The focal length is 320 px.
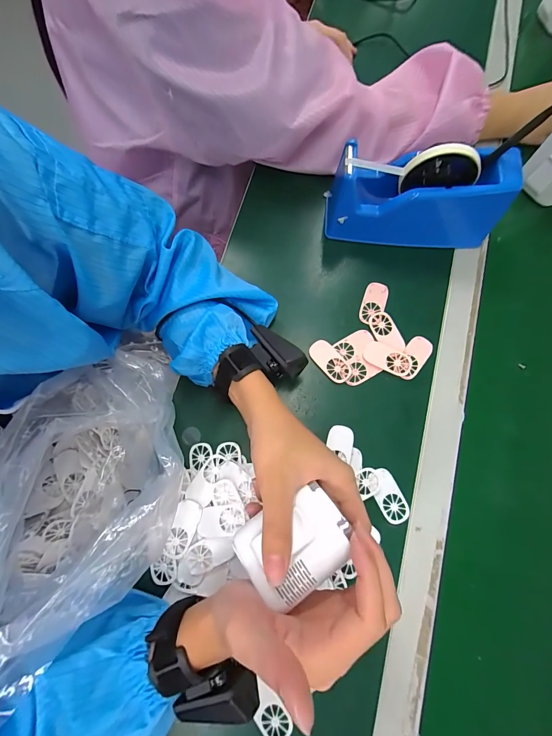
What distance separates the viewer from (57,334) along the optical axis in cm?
24.7

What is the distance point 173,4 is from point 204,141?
141mm

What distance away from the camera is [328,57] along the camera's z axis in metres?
0.347

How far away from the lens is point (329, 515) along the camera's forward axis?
0.797 ft

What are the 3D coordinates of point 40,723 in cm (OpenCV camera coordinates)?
(-17.4, 26.2, 23.5)

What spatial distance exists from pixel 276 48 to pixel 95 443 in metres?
0.467

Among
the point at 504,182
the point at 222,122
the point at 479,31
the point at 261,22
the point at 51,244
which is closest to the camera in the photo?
the point at 51,244

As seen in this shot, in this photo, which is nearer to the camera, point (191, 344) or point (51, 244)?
point (51, 244)

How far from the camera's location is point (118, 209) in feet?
0.920

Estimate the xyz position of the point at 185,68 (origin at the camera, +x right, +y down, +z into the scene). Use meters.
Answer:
(-0.097, -0.321, 0.341)

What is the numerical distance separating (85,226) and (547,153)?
536mm

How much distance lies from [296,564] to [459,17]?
92.1 centimetres

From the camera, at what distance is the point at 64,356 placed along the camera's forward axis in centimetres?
25.9

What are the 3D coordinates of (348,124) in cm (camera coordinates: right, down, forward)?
(8.8, -29.4, 38.6)

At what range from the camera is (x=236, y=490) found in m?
0.334

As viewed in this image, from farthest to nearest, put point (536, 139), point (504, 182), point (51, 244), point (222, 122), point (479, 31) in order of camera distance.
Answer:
point (479, 31)
point (536, 139)
point (222, 122)
point (504, 182)
point (51, 244)

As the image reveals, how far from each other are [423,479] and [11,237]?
16.95 inches

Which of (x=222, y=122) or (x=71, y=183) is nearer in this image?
(x=71, y=183)

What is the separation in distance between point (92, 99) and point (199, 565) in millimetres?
606

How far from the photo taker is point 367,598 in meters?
0.195

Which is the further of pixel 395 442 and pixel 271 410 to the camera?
pixel 395 442

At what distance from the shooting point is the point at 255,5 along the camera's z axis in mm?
292

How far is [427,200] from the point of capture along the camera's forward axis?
1.173 ft
